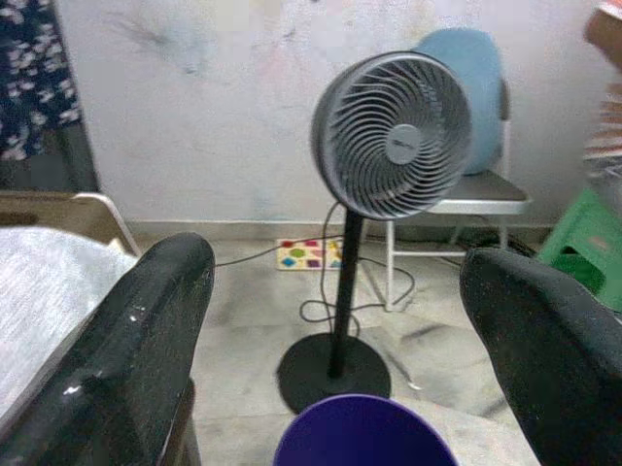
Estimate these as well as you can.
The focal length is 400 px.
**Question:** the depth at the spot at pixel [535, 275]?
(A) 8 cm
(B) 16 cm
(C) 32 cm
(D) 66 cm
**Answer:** A

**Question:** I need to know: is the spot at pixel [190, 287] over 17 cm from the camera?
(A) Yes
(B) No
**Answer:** B

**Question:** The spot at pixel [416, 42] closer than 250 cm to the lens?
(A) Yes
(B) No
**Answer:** A

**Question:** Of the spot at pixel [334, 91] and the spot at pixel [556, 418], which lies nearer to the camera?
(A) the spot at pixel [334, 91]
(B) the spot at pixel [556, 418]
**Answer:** B

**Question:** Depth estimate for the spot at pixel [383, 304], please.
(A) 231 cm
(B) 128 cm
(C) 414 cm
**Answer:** B

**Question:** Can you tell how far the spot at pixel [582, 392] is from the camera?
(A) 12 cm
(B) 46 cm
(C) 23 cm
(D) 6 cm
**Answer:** D

